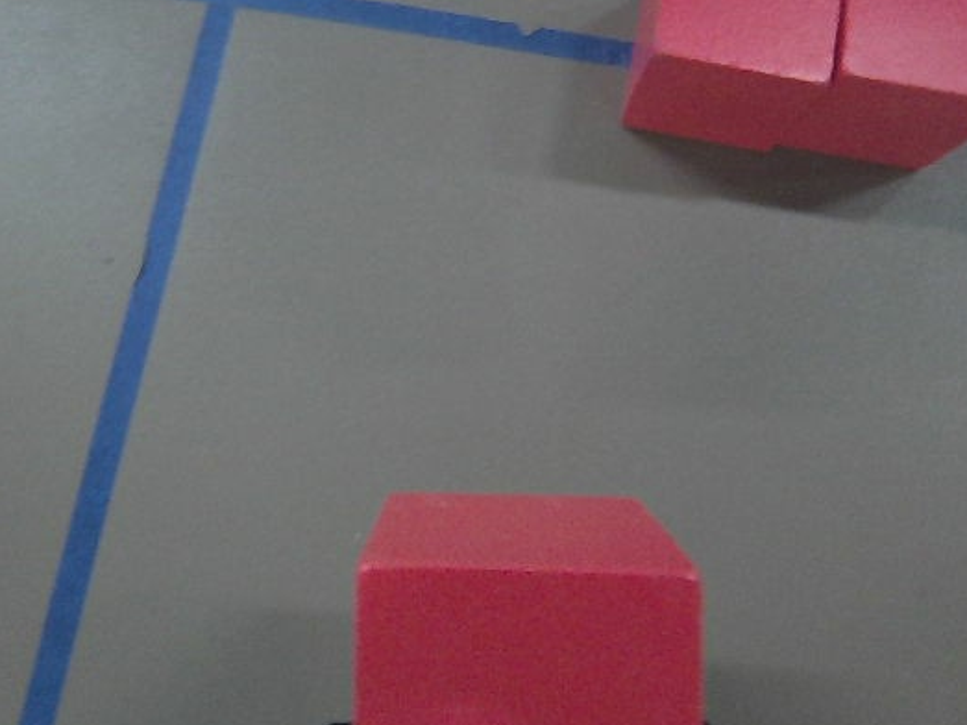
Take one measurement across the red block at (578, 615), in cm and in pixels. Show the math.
Physical span ≈ 5.1 cm
Opposite edges: (357, 615), (699, 615)
Span in pixels = 699 - 357 = 342 px
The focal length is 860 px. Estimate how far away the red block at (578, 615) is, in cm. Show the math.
Depth = focal length * physical span / span in pixels = 860 * 5.1 / 342 = 12.8 cm
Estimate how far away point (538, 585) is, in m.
0.128
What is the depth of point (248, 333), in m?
0.268
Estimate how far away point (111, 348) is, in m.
0.267
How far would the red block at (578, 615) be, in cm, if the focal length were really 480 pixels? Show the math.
Depth = focal length * physical span / span in pixels = 480 * 5.1 / 342 = 7.2 cm
